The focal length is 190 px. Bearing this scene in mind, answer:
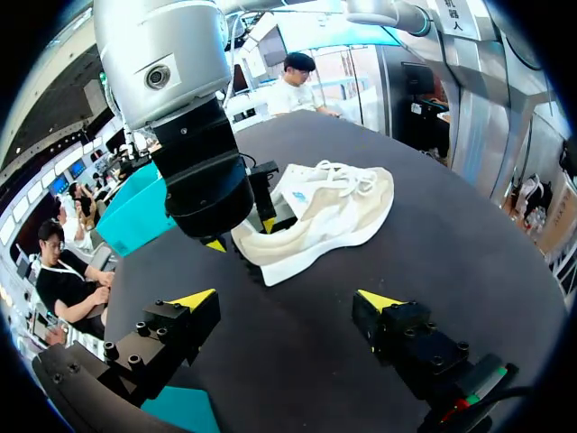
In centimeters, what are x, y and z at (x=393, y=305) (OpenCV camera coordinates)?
(5.0, 4.0, 7.4)

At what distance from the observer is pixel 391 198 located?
27.9cm

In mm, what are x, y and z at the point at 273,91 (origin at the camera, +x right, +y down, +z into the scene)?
(-108, -1063, 1310)

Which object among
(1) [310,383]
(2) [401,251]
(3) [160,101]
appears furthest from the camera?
(2) [401,251]

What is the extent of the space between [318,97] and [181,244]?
1633mm

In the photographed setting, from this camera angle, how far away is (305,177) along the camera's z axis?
0.865 feet

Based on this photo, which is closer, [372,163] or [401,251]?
[401,251]

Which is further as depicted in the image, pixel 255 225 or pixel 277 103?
pixel 277 103

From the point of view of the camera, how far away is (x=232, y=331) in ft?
0.76

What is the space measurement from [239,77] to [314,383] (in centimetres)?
627.1

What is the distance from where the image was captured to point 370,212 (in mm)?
260

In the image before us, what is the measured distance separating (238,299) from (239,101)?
2.26 metres

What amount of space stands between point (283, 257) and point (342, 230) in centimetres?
8.8

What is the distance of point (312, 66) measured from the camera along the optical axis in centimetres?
104.7

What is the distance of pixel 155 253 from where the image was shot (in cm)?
40.4

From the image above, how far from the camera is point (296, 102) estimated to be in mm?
1304

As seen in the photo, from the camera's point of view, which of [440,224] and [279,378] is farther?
[440,224]

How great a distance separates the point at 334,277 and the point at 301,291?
5.0 cm

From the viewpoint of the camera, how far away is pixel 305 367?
0.583ft

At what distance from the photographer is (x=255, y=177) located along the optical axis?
20.4 centimetres

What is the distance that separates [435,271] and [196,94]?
0.34 meters

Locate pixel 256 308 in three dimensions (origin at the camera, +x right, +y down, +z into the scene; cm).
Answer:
(-4.4, 12.6, 25.3)

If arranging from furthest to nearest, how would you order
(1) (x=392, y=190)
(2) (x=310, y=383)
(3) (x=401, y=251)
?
(1) (x=392, y=190) > (3) (x=401, y=251) > (2) (x=310, y=383)
